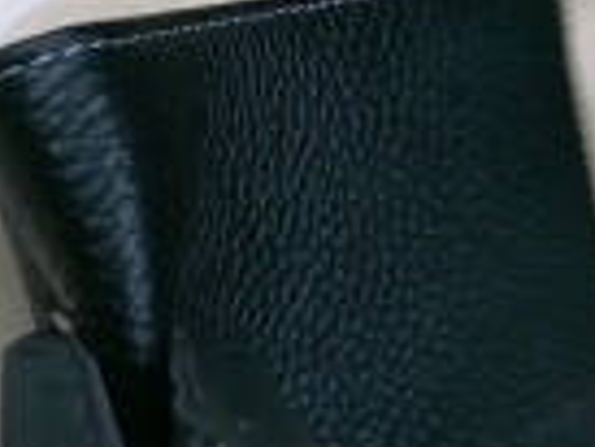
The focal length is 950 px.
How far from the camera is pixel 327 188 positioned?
0.117 m

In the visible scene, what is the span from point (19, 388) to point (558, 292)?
9.1 cm

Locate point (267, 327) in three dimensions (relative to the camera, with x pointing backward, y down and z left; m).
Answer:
(-0.107, 0.012, 0.004)

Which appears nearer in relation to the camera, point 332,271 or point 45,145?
point 45,145

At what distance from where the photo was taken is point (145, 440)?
94 mm

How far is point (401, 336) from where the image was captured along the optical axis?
0.408ft

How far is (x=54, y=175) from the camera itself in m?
0.092

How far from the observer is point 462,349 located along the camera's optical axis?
0.133 meters

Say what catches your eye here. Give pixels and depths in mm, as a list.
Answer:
- black wallet (388, 227): 125 mm

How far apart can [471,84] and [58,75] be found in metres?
0.066

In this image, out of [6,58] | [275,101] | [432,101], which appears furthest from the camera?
[432,101]

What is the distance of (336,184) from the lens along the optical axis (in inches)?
4.66

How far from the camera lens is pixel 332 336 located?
115mm

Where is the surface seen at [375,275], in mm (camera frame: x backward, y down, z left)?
(-122, 7, -9)

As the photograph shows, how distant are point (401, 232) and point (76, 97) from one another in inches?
1.95

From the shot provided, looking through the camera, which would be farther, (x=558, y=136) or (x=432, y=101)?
(x=558, y=136)

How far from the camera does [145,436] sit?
0.094 m

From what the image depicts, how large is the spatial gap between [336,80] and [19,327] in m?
0.055
